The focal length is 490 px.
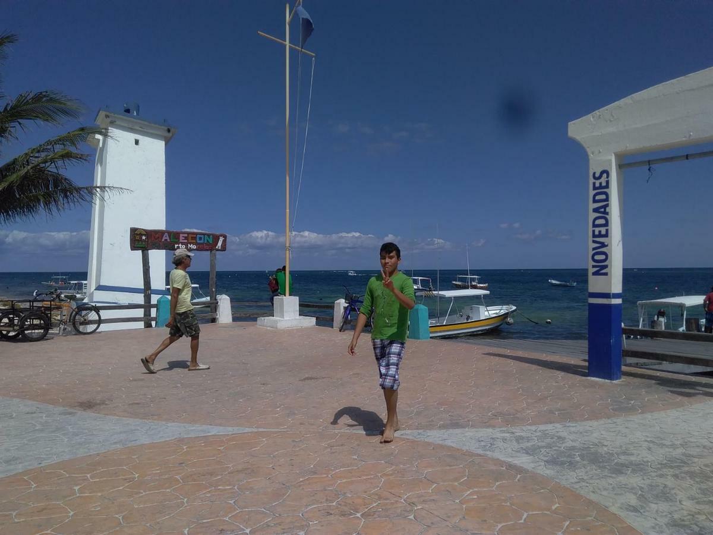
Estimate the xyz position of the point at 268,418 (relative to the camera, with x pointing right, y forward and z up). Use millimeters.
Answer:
(-1023, 5727, -1758)

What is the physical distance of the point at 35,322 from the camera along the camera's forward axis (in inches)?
523

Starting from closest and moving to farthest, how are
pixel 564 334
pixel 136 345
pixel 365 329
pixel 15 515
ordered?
1. pixel 15 515
2. pixel 136 345
3. pixel 365 329
4. pixel 564 334

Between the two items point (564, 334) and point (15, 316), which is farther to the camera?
point (564, 334)

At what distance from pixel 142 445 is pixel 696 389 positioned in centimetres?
713

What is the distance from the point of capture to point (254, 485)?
3756 mm

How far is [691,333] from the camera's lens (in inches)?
279

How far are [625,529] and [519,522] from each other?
66 centimetres

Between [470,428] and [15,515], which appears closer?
[15,515]

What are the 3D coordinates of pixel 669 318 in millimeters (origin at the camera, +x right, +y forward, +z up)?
(13436, 21031, -2203)

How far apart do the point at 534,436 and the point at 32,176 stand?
12023 mm

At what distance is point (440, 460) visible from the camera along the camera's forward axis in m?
4.27

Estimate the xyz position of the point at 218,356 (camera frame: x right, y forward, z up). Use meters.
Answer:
(-2.80, 9.96, -1.80)

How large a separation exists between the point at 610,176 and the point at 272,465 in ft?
20.1

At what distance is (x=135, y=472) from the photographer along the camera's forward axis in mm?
4074

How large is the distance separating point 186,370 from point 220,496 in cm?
530

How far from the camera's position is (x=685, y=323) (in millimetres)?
15859

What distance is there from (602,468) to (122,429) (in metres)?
4.73

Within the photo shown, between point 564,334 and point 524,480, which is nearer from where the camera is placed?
point 524,480

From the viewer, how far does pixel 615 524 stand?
3205 millimetres

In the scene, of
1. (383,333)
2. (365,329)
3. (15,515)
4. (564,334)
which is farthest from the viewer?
(564,334)

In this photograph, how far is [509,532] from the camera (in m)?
3.07

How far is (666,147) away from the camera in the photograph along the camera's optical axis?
668cm
